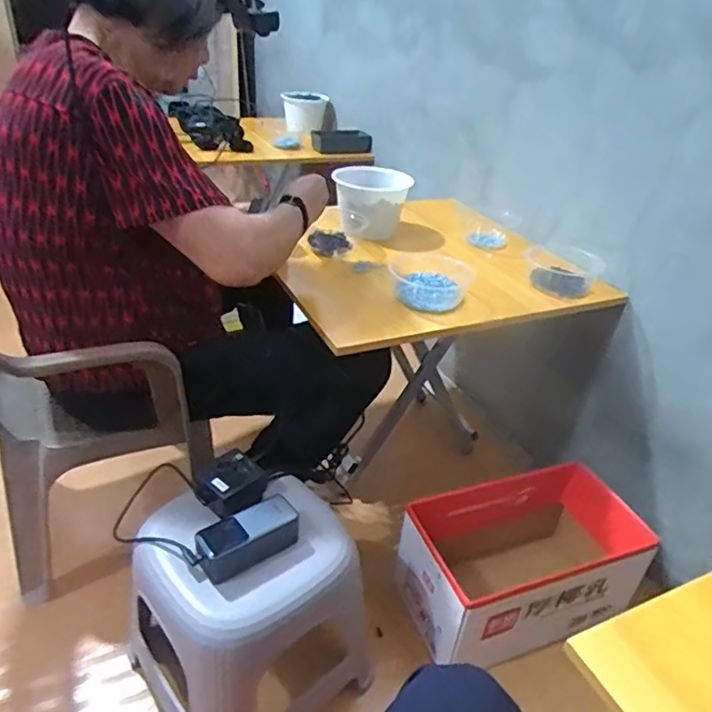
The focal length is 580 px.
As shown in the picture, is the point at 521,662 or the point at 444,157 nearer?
the point at 521,662

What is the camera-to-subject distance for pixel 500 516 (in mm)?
1068

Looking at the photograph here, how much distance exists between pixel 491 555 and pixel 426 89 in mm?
1125

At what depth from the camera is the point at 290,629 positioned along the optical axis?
0.708 metres

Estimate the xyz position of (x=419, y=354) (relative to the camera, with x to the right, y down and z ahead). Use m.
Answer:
(0.124, -0.002, 1.139)

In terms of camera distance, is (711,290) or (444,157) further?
(444,157)

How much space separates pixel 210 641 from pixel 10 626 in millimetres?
451

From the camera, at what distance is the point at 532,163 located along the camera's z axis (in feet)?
3.875

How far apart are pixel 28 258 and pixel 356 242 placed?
1.840 ft

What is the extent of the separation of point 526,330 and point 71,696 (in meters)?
1.093

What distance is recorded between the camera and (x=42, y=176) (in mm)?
768

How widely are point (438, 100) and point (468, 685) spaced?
1.330m

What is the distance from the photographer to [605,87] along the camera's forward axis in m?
0.992

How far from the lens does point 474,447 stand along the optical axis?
1405mm

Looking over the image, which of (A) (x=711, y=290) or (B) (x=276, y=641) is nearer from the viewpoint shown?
(B) (x=276, y=641)

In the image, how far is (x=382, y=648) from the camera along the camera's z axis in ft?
3.038

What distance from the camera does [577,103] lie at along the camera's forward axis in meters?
1.045

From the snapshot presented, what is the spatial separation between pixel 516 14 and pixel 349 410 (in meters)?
0.847

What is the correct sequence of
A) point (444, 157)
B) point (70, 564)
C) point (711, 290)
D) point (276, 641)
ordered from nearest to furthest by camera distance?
point (276, 641) → point (711, 290) → point (70, 564) → point (444, 157)

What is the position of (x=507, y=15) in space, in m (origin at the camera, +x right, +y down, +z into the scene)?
(0.304, -0.685, 1.175)

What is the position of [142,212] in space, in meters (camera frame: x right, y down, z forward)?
(-0.287, -0.193, 0.784)

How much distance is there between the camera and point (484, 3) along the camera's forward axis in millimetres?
1235

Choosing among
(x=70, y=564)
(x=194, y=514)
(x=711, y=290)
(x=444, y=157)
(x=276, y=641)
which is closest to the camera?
(x=276, y=641)
